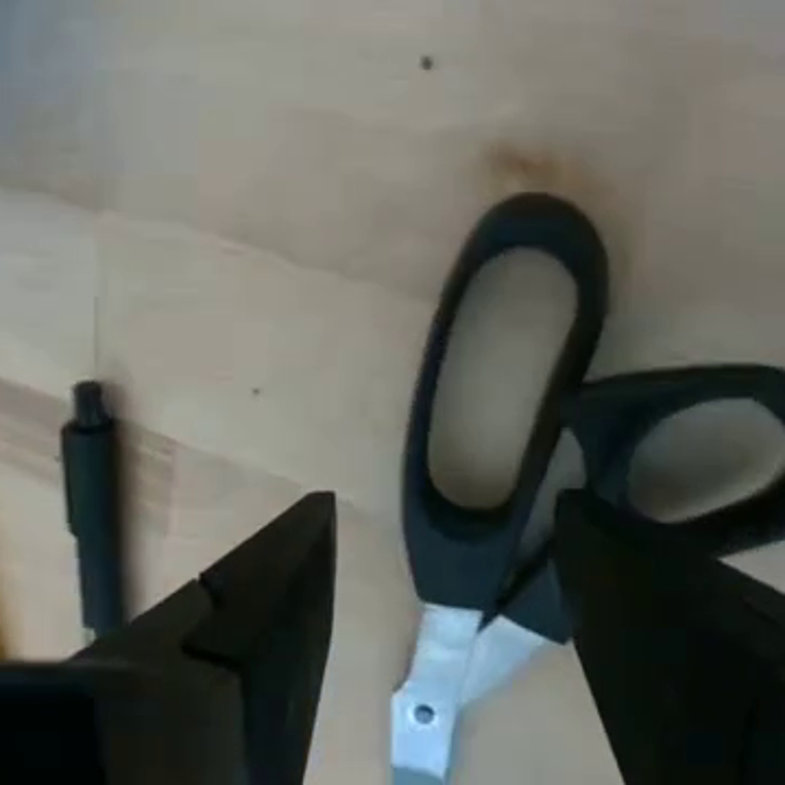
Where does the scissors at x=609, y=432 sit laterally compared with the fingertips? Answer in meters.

The lateral shift required before the jaws line up with the scissors at x=609, y=432 is 0.028 meters to the right.

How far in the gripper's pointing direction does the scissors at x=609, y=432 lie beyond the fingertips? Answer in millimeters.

Along where the gripper points, the separation between its tips and the scissors at x=609, y=432 is 13 millimeters.

